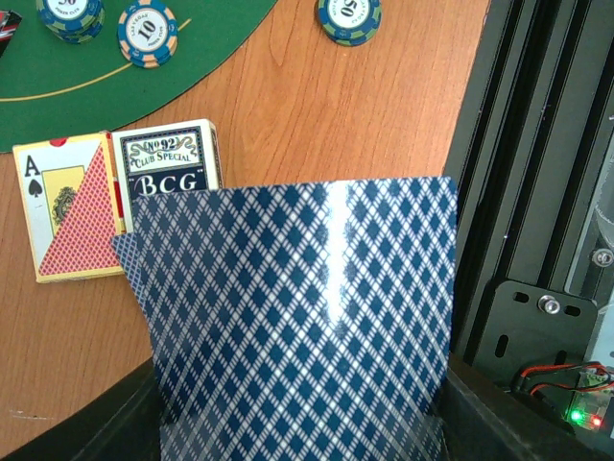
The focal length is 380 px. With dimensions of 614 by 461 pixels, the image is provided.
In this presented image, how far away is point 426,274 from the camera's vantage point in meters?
0.07

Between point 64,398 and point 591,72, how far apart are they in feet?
1.42

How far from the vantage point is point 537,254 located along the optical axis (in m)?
0.26

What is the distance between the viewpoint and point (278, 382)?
0.222 ft

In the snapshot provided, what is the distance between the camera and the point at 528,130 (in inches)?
9.90

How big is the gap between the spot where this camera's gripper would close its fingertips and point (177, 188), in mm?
178

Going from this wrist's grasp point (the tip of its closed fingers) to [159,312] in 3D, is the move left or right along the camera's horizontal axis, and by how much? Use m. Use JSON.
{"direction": "left", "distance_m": 0.028}

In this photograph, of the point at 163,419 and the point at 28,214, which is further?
the point at 28,214

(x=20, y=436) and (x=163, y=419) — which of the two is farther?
(x=20, y=436)

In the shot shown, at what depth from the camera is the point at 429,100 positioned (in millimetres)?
250

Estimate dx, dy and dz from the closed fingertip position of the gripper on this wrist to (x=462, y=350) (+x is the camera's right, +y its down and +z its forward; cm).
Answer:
(11.1, 4.8, 16.7)

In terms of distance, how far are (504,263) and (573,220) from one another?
2.10 inches

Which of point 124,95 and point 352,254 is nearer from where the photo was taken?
point 352,254

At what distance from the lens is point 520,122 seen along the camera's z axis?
25.2cm

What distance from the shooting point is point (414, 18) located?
247mm

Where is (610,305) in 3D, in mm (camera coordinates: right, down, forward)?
(209, 50, 253)

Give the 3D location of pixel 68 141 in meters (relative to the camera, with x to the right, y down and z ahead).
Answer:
(-0.152, -0.059, 0.241)

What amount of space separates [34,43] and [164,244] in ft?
0.92

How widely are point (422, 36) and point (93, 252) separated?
0.26m

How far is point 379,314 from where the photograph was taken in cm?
6.5

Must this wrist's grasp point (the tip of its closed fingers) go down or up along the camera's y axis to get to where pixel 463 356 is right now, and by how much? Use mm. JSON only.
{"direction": "down", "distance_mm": 53}

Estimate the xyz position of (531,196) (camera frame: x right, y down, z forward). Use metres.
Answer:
(0.154, -0.024, 0.251)

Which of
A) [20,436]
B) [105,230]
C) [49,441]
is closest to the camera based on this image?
[49,441]

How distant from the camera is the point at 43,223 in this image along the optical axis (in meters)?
0.25

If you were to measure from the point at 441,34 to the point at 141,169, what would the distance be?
0.709ft

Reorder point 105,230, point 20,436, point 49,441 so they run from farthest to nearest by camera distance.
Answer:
point 20,436 > point 105,230 > point 49,441

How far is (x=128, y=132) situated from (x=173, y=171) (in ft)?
0.13
